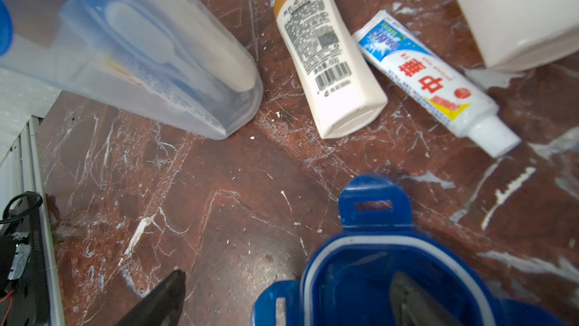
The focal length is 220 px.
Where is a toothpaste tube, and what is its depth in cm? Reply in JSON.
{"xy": [464, 110], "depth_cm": 9.6}
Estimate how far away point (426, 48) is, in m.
0.12
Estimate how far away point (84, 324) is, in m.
0.20
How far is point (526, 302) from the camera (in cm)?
8.5
